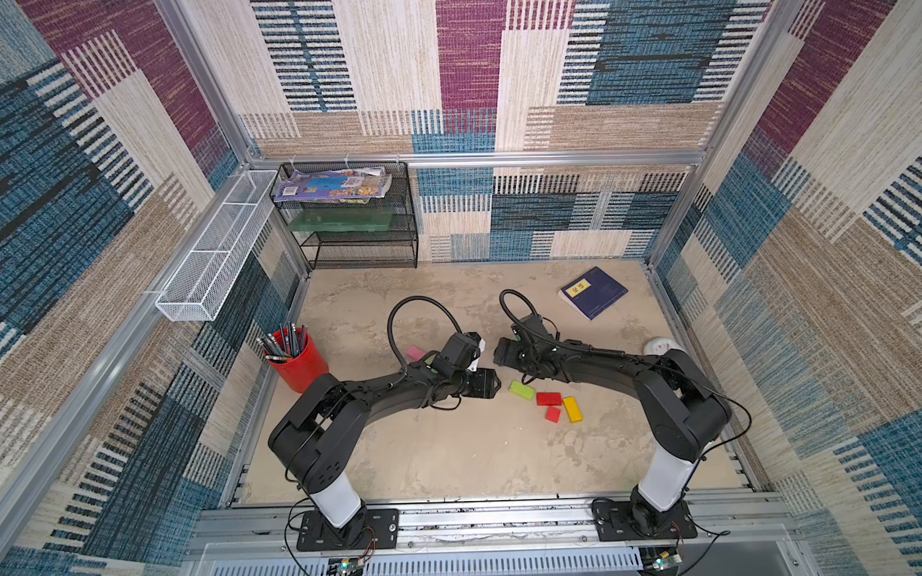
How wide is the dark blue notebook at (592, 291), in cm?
17.3
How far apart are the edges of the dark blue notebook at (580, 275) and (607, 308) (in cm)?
13.2
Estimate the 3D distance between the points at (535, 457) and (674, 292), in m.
0.715
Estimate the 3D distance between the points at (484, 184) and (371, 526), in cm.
89.0
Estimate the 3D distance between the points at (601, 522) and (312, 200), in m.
0.918
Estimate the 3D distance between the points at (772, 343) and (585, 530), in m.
0.570
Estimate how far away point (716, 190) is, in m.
0.959
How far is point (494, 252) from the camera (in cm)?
124.9
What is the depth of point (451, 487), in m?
0.802
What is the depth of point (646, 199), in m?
1.091
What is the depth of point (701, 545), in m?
0.726
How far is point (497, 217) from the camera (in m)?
1.140
